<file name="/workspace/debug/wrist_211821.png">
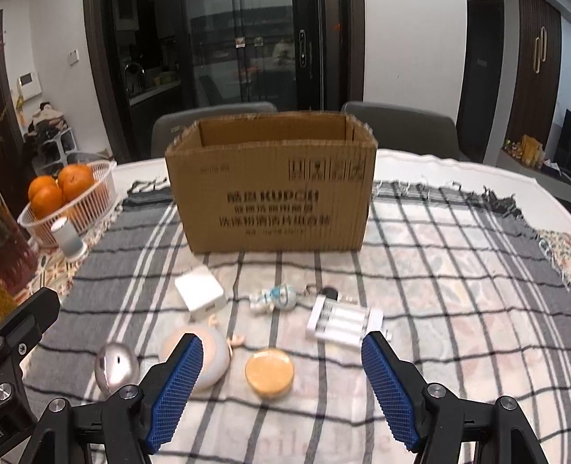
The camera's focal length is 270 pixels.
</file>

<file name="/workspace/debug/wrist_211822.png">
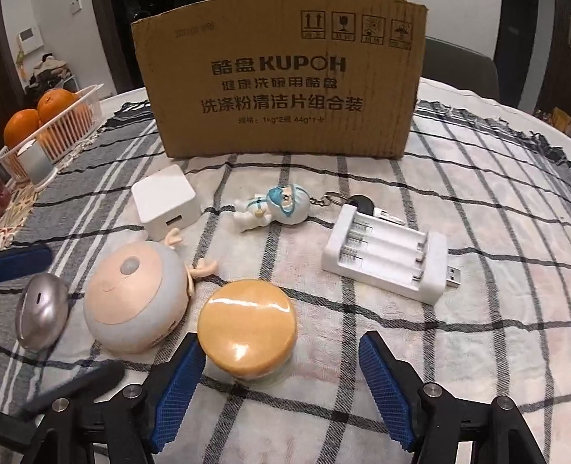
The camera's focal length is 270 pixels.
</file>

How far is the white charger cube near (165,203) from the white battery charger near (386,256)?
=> About 15.2 centimetres
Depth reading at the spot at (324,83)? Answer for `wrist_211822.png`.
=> About 18.9 centimetres
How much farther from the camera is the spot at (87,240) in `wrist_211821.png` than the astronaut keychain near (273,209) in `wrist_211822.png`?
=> 24.1 centimetres
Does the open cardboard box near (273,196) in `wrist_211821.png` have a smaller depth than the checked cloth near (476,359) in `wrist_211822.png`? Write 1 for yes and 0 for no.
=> 0
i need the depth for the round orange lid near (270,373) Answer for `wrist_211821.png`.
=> About 19.5 centimetres
